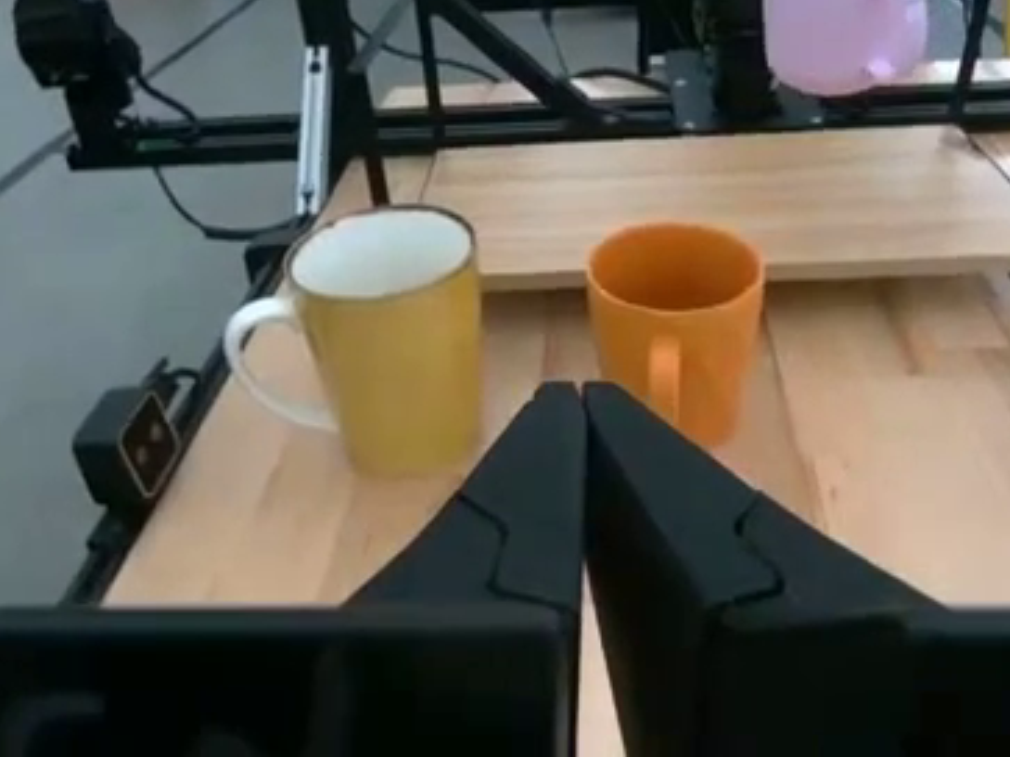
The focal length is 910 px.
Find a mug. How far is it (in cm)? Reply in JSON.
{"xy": [379, 301], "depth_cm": 41.4}
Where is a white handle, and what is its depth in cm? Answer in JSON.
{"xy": [274, 310], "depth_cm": 43.7}
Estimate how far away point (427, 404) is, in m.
0.455
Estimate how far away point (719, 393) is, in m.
0.449
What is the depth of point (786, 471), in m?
0.455
